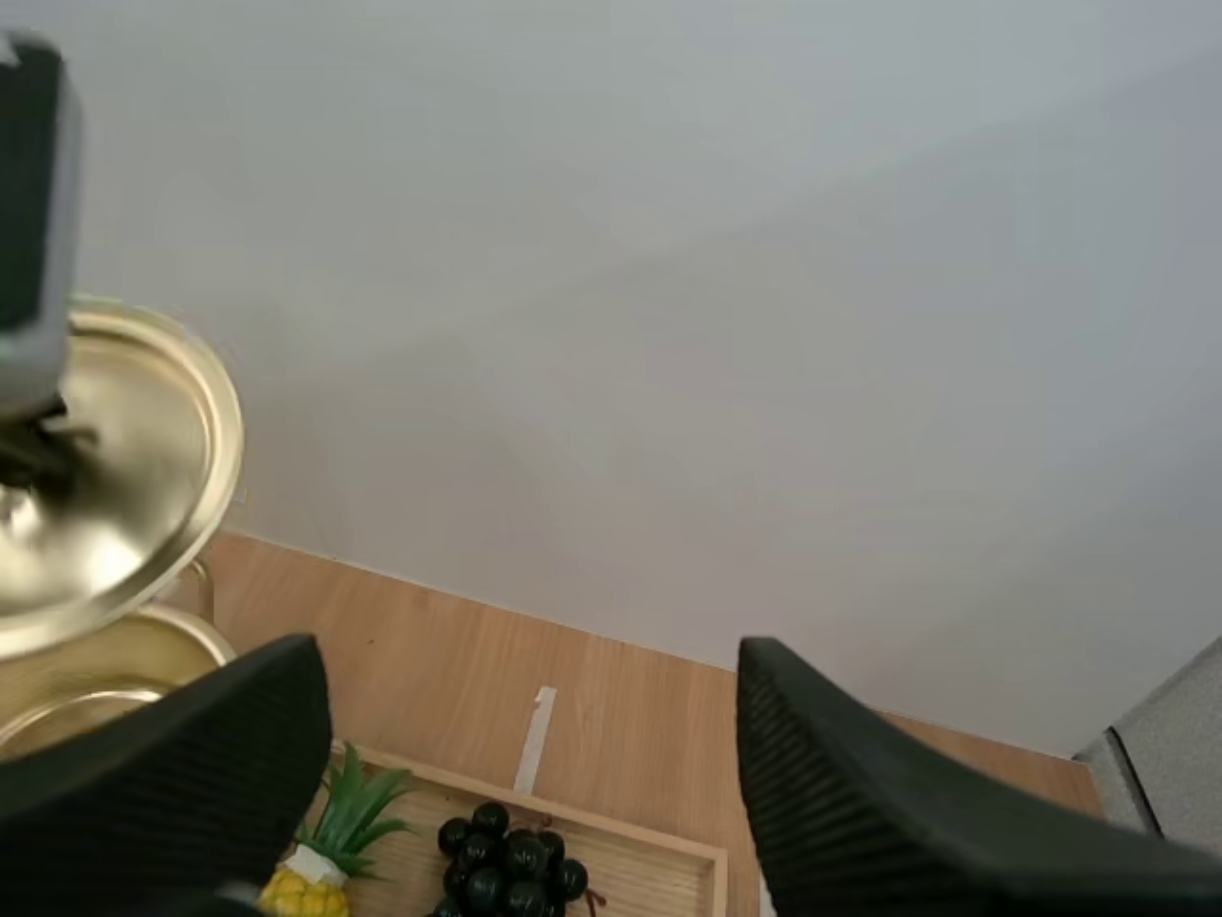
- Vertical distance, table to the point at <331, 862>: 0.057 m.
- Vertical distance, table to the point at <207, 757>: 0.378 m.
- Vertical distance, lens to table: 0.465 m.
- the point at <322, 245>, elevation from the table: 0.261 m.
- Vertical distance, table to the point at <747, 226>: 0.335 m.
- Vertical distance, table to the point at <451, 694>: 0.000 m.
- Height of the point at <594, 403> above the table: 0.208 m.
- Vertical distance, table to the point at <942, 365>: 0.292 m.
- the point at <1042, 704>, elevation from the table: 0.052 m.
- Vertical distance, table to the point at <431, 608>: 0.000 m.
